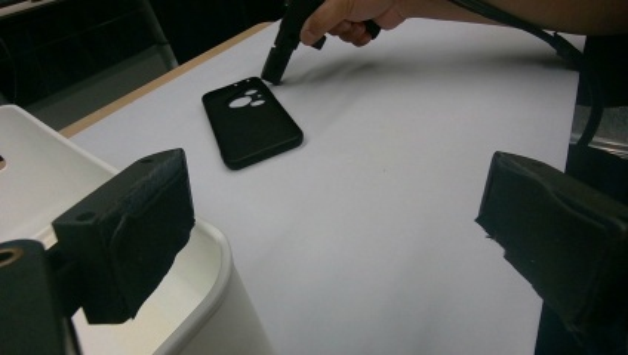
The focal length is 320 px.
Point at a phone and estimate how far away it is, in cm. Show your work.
Pixel: (258, 132)
Edges: (213, 134), (283, 109)
Apparent span = √((283 − 213)² + (134 − 109)²) = 74 px
Real span ≈ 8.0 cm
Depth = focal length × real span ÷ apparent span = 320 × 8.0 ÷ 74 = 34.6 cm
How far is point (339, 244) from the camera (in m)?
0.21
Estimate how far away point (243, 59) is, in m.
0.52
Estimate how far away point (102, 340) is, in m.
0.19
